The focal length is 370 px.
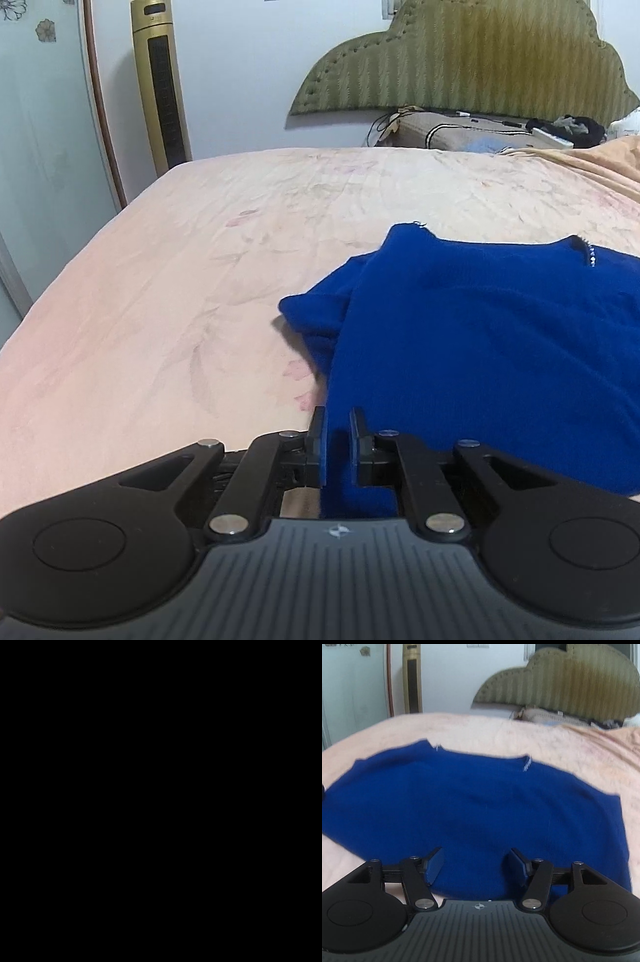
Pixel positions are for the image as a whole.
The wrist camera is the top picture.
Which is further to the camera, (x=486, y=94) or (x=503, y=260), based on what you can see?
(x=486, y=94)

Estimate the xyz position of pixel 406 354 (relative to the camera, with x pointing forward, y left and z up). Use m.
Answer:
(0.200, -0.048, -0.019)

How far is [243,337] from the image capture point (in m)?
0.26

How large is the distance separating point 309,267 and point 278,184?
9.32 inches

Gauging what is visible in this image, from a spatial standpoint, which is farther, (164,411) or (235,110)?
(235,110)

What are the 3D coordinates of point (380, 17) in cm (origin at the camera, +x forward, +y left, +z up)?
(104.9, -21.4, 116.5)

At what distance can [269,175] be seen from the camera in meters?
0.54

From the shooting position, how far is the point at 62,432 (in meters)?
0.20

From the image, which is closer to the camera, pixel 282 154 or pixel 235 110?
pixel 282 154

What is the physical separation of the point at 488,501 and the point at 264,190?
0.49 meters

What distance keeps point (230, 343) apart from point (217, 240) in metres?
0.17

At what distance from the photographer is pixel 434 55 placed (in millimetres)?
1132

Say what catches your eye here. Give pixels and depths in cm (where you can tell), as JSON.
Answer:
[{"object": "bed", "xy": [195, 271], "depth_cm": 33.7}, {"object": "green padded headboard", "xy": [465, 54], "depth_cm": 113.3}, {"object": "gold tower fan", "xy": [160, 84], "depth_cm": 89.1}, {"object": "wardrobe door", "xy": [12, 148]}, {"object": "blue knitted sweater", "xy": [515, 344], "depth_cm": 21.3}]

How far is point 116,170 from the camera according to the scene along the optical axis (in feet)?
3.98

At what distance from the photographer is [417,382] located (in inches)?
7.31

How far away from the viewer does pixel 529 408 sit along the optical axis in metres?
0.17

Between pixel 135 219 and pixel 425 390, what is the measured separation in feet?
1.48

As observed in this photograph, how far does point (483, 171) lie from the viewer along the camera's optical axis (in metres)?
0.55
